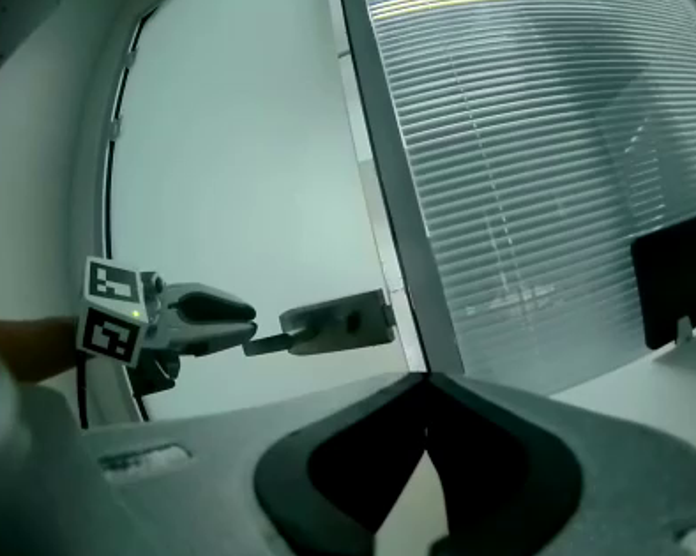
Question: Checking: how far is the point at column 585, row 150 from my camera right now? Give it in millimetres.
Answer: Maybe 334 millimetres.

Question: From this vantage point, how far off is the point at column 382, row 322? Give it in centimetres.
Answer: Looks like 32.5 centimetres.

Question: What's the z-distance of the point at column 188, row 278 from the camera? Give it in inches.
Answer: Estimated at 24.8 inches.

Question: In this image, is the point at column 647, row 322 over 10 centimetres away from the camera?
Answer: Yes.

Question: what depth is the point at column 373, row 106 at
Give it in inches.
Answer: The camera is 17.7 inches from the point at column 373, row 106.

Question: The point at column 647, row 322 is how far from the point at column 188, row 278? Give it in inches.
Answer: Just about 38.3 inches.

